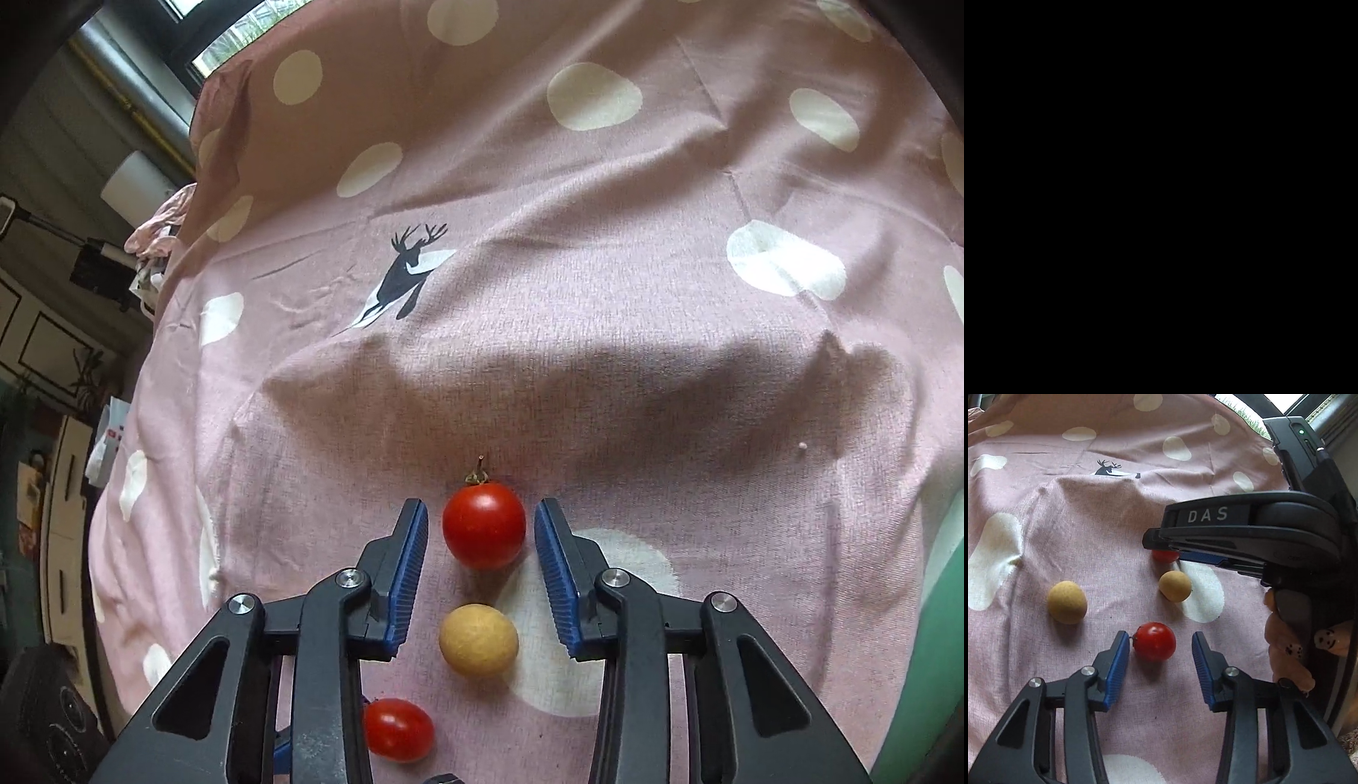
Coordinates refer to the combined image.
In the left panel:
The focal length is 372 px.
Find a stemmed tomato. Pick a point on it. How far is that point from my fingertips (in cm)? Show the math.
Where the fingertips would meet: at (484, 516), depth ≈ 12.9 cm
Stemmed tomato: at (484, 527), depth ≈ 11.0 cm
Forward = object depth − fingertip depth = 11.0 − 12.9 = -1.9 cm
Right of the fingertips ≈ 0.0 cm
Down from the fingertips ≈ -0.2 cm
Total distance = √(forward² + right² + down²) = √((-1.9)² + 0.0² + (-0.2)²) = 1.9 cm
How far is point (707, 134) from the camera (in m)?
0.143
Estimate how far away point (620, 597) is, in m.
0.068
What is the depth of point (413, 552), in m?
0.096
